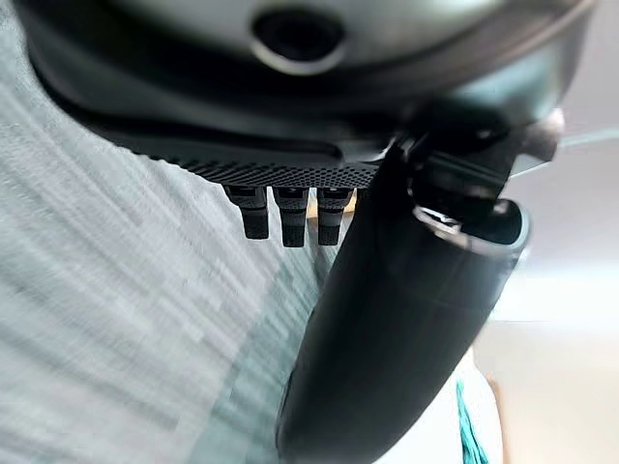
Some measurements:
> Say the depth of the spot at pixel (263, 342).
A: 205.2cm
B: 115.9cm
B: 115.9cm
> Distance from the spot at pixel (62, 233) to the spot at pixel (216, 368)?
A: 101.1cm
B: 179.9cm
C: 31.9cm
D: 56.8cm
D: 56.8cm
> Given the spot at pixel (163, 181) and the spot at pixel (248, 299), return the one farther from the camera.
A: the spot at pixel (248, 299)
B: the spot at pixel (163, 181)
A: the spot at pixel (248, 299)
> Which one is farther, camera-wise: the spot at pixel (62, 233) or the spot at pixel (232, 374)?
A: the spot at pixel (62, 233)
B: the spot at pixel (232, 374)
B: the spot at pixel (232, 374)
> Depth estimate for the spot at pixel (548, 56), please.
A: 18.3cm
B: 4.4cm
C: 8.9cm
B: 4.4cm
